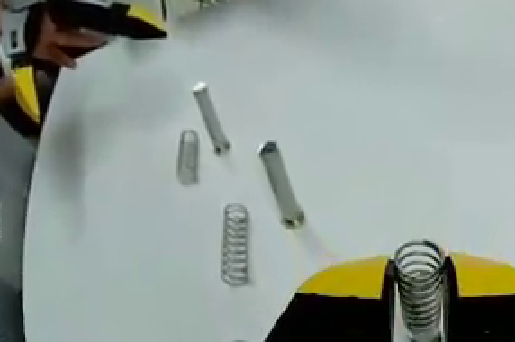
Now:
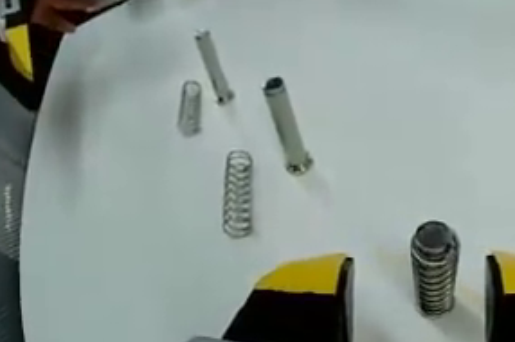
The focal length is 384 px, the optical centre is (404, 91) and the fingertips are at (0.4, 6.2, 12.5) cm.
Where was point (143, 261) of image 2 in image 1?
[145, 303]
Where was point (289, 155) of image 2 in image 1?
[283, 210]
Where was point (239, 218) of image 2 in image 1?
[237, 268]
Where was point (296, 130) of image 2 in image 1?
[290, 189]
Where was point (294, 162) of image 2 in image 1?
[288, 217]
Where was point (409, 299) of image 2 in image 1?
[400, 336]
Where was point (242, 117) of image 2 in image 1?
[238, 169]
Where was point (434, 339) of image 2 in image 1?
out of view
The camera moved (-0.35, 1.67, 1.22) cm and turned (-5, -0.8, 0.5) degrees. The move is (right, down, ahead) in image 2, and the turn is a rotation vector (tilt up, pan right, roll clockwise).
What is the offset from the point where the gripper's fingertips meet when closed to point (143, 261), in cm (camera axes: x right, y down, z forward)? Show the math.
Match in image 1: (145, 303)
Lens distortion: too large to triangulate
Depth by eye ≈ 15.6 cm
Right of the camera ≈ -14.1 cm
Down from the camera ≈ 9.2 cm
From the fingertips = (right, down, depth) - fingertips = (-14.1, 9.2, 15.6) - (0.4, 6.2, 12.5) = (-14.5, 3.0, 3.1) cm
Between the fingers? no
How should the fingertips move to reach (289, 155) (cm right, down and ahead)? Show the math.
Match in image 1: (283, 210)
Lens distortion: too large to triangulate
Depth by eye ≈ 20.5 cm
Right of the camera ≈ -6.5 cm
Down from the camera ≈ 3.6 cm
From the fingertips = (right, down, depth) - fingertips = (-6.5, 3.6, 20.5) - (0.4, 6.2, 12.5) = (-6.9, -2.6, 8.0) cm
Between the fingers? no
